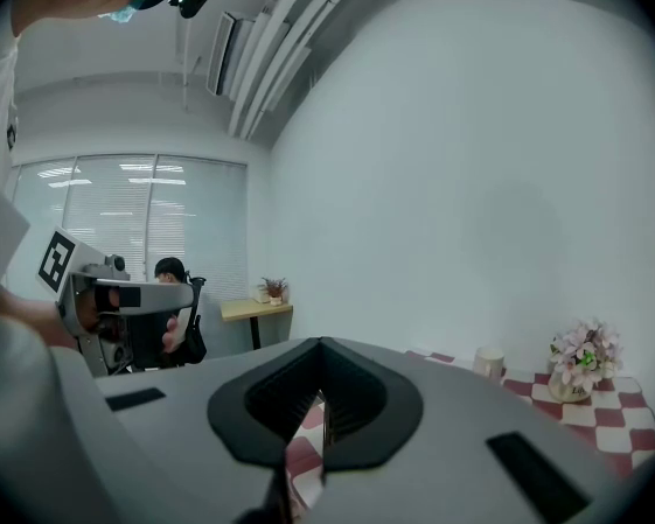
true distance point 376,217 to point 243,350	2.10 m
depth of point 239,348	1.87 m
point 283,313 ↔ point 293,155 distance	1.55 m
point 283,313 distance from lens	1.77 m
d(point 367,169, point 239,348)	2.21 m
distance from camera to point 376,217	0.78 m
